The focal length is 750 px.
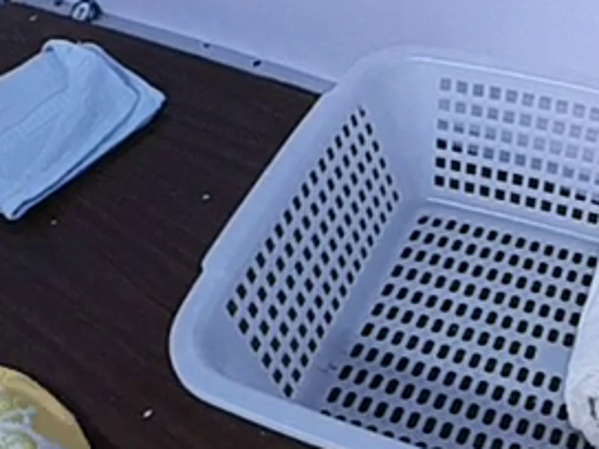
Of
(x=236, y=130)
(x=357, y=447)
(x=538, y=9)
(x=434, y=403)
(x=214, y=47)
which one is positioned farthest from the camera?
(x=214, y=47)

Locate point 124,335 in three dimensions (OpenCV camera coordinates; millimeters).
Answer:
(-114, 70, 471)

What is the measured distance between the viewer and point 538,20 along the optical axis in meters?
0.47

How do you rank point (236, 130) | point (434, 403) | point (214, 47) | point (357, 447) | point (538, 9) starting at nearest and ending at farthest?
point (357, 447)
point (434, 403)
point (538, 9)
point (236, 130)
point (214, 47)

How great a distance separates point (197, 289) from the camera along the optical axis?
34.5 centimetres

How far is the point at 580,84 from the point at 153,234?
0.31 meters

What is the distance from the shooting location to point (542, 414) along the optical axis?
1.253 ft

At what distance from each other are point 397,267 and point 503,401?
11.6 cm

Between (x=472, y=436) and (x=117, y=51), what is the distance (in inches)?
20.65

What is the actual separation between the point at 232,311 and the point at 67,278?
206 millimetres

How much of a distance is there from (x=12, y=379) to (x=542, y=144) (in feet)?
1.19

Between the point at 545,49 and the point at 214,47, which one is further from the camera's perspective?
the point at 214,47

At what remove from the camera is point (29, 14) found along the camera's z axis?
0.82m

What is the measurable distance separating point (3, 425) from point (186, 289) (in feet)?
0.50

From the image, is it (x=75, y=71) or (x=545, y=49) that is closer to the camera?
(x=545, y=49)

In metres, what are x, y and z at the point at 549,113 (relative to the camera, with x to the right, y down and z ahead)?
(0.148, -0.069, 0.428)

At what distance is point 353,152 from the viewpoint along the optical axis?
439 millimetres

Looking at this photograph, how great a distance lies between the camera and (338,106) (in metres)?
0.42

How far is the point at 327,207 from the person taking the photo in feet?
1.38

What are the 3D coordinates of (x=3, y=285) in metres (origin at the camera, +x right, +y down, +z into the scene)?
(-0.219, 0.040, 0.522)

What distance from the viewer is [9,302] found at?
0.51 m

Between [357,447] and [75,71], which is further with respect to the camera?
[75,71]

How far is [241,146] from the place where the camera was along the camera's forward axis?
58.1 centimetres
